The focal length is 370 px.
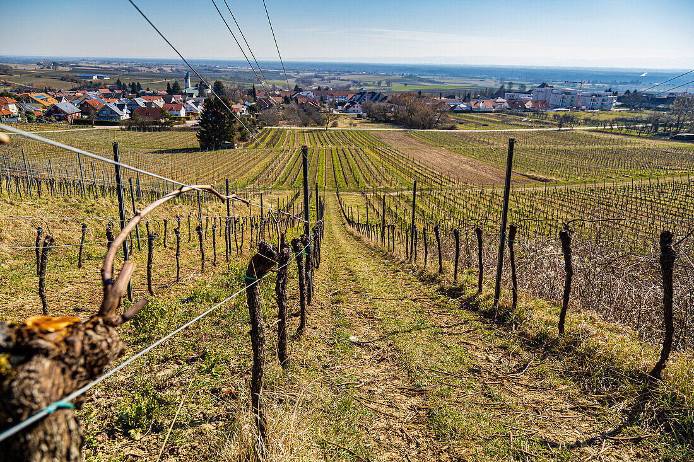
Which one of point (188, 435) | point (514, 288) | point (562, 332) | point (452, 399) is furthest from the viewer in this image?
point (514, 288)

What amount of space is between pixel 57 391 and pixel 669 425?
16.1 ft

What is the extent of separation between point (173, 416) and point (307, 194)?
16.5 ft

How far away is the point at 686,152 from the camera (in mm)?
61188

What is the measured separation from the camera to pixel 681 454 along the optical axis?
3.27 metres

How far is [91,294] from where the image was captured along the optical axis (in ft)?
22.8

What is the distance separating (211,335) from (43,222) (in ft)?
30.2

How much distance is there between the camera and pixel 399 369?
4898mm

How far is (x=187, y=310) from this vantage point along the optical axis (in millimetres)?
6285

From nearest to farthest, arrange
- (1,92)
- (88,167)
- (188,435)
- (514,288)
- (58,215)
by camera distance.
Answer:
(188,435) < (514,288) < (58,215) < (1,92) < (88,167)

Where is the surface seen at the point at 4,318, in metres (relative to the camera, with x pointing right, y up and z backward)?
(-5.08, -1.30, -5.49)

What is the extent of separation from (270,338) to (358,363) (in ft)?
4.38

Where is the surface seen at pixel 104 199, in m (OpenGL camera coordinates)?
(-9.84, 1.28, -15.03)

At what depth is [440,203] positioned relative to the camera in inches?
1276

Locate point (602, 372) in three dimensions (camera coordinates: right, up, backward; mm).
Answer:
(3041, -1684, -4414)

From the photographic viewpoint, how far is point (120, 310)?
636 centimetres

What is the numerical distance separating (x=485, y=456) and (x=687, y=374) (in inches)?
97.3

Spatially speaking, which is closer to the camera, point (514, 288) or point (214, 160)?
point (514, 288)

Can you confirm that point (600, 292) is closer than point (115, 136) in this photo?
Yes

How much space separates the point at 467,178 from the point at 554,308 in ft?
129

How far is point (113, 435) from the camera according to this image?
3410mm

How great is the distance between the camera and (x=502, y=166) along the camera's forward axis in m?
50.2

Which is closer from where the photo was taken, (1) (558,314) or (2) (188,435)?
(2) (188,435)
